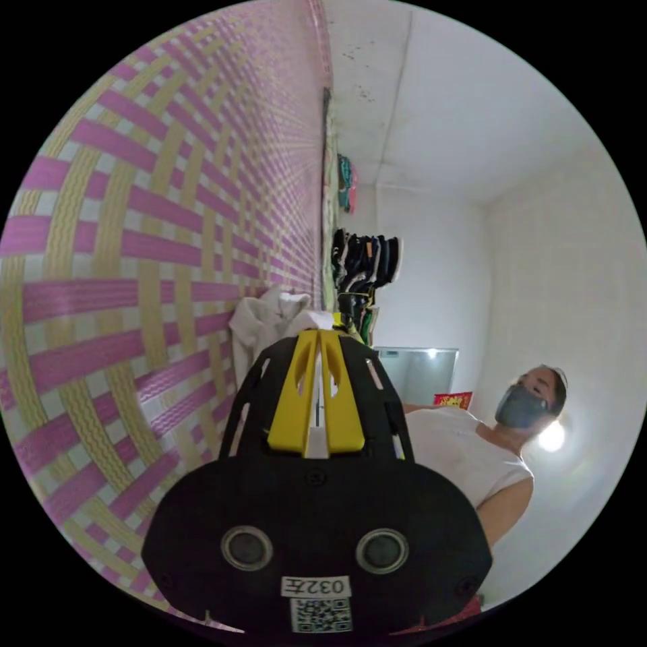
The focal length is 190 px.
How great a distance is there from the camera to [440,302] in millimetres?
1992

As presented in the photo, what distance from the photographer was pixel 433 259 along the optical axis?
6.249 feet

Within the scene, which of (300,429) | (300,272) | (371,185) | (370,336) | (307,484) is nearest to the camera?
(307,484)

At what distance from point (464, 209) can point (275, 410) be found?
286.3cm

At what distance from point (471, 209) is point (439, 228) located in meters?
0.64

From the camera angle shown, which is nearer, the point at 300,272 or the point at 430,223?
the point at 300,272

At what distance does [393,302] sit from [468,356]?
128.0 cm

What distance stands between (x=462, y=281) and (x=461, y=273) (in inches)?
3.87

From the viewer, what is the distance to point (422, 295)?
2.01m

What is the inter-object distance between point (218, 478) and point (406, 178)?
8.252 ft

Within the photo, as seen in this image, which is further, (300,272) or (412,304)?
(412,304)

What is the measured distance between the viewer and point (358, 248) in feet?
3.11

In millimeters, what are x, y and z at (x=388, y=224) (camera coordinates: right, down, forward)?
(724, -1203, 1894)

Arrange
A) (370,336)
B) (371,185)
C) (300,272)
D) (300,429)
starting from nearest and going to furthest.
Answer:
(300,429) < (300,272) < (370,336) < (371,185)

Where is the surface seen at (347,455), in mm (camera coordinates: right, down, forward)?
(8, 46, 60)

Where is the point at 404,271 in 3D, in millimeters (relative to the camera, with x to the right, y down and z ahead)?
(899, -661, 1990)

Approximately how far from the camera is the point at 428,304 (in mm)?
2017

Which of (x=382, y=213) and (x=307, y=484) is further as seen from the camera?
(x=382, y=213)

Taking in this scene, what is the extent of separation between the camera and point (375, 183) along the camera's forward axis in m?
1.80

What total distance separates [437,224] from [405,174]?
2.249ft

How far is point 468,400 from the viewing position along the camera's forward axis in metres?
2.09

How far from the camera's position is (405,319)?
82.24 inches

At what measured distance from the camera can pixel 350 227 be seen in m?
1.96
